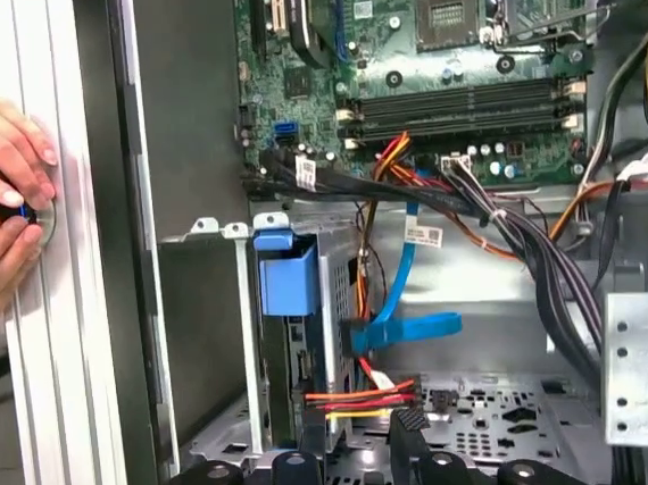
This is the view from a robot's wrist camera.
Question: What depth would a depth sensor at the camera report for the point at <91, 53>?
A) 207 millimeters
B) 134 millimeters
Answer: A) 207 millimeters

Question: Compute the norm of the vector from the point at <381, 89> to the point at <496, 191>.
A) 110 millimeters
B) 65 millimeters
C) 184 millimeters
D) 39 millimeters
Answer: A) 110 millimeters

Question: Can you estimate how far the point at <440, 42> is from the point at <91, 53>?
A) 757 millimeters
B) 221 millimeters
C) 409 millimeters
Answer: B) 221 millimeters

